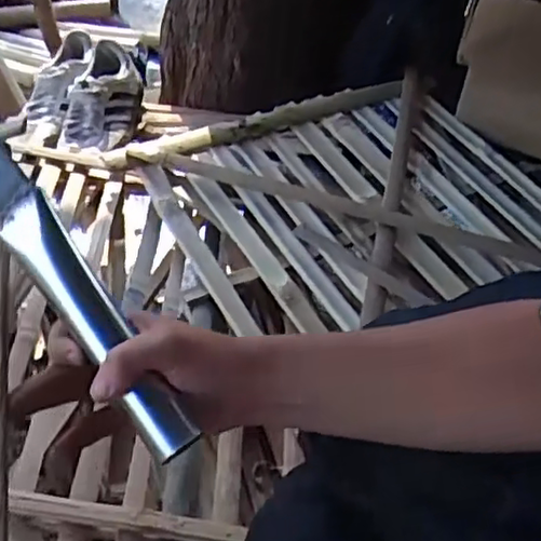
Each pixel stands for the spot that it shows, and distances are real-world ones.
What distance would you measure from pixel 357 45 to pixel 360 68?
0.068 metres

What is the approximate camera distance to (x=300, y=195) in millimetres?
848

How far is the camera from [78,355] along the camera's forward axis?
0.405 meters

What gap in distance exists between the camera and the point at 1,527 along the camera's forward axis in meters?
0.363

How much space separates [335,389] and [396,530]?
0.131 metres

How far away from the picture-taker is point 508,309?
1.518 feet

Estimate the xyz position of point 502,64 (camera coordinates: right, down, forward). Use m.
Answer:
(0.310, -0.276, 0.954)

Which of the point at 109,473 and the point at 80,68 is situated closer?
the point at 109,473

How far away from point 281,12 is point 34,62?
1.797 metres

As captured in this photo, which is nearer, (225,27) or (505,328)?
(505,328)

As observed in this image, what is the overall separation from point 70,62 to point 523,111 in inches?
26.92

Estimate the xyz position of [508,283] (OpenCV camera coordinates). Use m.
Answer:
(0.206, 0.011, 0.626)

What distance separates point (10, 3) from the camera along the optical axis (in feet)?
8.480

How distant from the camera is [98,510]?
0.549 meters

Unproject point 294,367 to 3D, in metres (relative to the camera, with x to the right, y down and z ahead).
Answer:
(0.014, 0.058, 0.426)

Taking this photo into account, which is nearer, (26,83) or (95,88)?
(95,88)

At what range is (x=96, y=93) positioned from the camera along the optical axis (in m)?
1.021

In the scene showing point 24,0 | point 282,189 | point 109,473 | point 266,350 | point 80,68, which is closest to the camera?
point 266,350

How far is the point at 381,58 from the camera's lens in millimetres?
1143

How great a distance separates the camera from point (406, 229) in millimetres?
831

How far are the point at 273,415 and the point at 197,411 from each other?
0.049 m

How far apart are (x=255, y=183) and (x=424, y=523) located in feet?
1.541

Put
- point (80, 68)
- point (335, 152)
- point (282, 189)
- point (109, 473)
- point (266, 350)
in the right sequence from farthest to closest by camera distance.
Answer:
point (80, 68) > point (335, 152) > point (282, 189) > point (109, 473) > point (266, 350)
